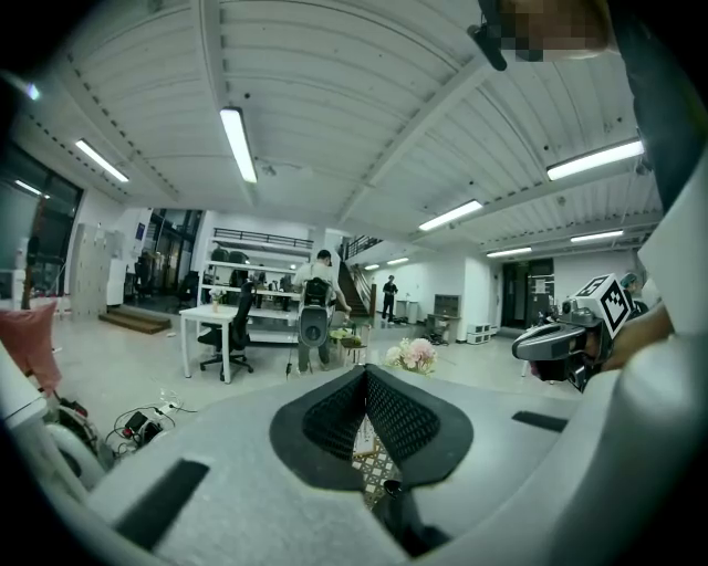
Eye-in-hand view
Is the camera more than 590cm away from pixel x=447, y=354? no
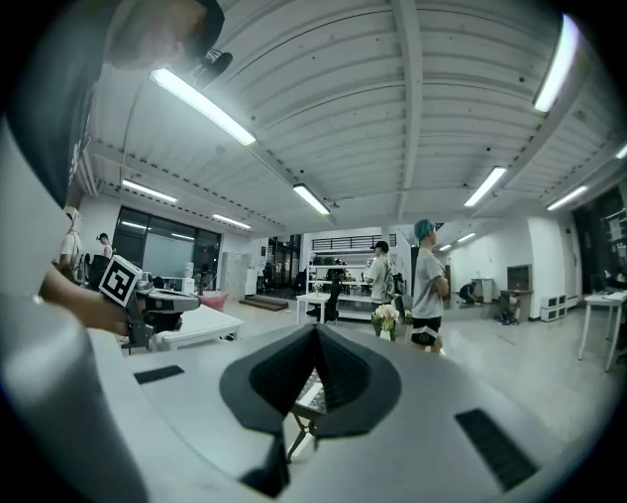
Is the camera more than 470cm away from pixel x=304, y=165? no
